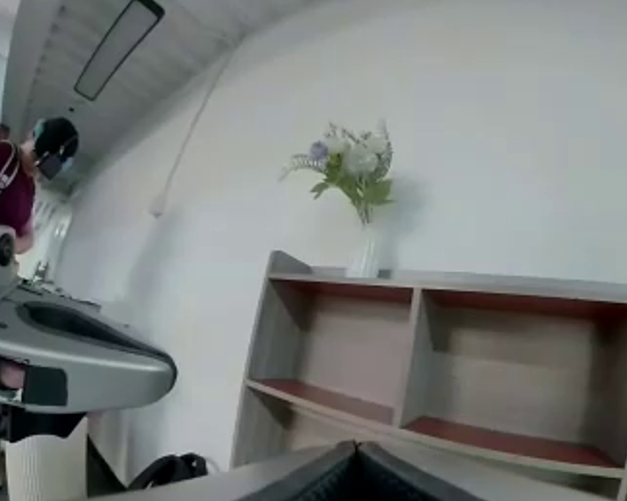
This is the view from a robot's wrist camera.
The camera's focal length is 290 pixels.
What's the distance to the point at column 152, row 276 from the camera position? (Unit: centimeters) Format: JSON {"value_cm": 126.3}
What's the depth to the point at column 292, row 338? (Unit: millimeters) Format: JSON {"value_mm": 657}
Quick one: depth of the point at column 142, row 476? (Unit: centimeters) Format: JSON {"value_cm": 61.6}
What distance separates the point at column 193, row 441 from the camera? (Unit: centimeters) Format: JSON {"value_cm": 77.1}
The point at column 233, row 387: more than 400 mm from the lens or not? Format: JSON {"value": true}
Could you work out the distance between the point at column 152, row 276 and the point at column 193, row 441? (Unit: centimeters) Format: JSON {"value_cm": 75.8}
